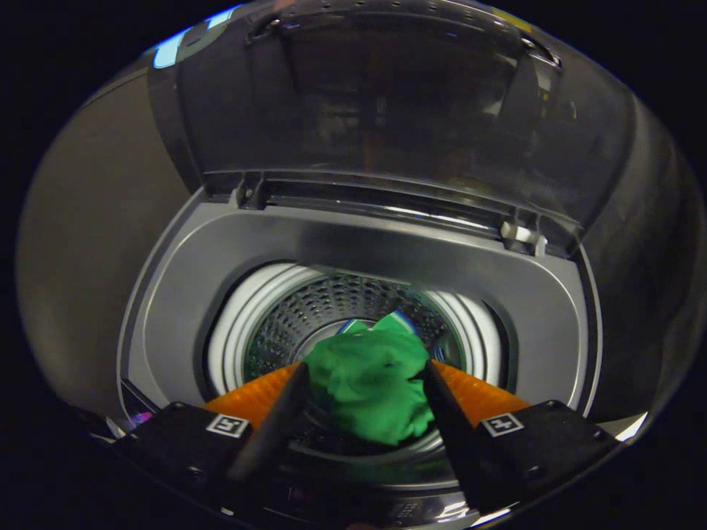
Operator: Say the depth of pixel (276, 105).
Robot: 12.5 centimetres
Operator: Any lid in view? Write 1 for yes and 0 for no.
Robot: 1
